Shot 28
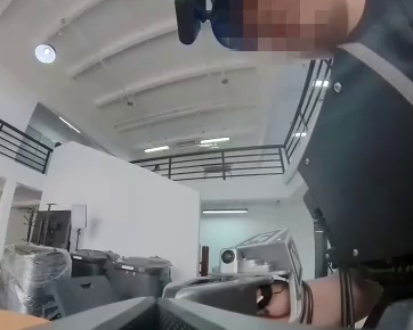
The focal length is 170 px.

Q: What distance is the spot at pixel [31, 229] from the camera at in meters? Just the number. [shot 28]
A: 2.38
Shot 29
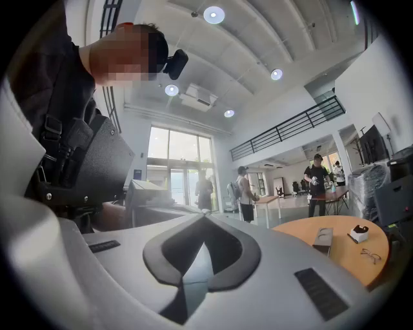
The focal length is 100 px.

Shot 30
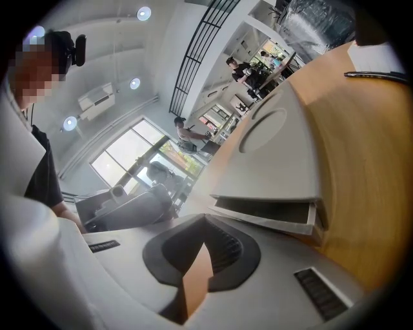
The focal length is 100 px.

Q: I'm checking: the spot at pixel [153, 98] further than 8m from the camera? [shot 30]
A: nope
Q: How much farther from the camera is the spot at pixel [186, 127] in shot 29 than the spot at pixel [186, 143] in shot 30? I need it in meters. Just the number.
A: 3.37
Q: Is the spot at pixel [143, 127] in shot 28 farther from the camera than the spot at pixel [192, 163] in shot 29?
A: yep
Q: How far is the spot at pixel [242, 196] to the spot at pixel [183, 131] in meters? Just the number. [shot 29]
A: 4.86
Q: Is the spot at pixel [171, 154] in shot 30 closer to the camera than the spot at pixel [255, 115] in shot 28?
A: yep
